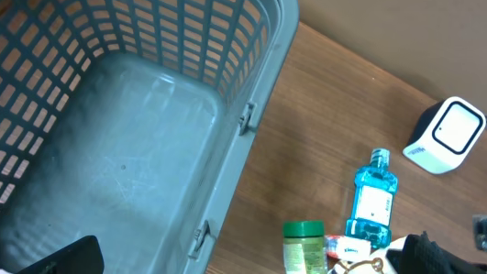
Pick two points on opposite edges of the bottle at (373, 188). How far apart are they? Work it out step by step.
Actual span ≈ 16.3 cm
Edge pixels: (367, 239), (379, 148)
Apparent span = √((379 - 367)² + (239 - 148)²) = 92 px
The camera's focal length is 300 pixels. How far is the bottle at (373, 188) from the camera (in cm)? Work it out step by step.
Distance from the camera = focal length × actual span / apparent span = 300 × 16.3 / 92 = 53.2 cm
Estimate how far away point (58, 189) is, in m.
0.425
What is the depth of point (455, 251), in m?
0.554
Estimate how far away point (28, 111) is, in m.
0.379
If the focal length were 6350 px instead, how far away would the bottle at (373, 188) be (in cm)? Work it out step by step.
Distance from the camera = focal length × actual span / apparent span = 6350 × 16.3 / 92 = 1125.1 cm
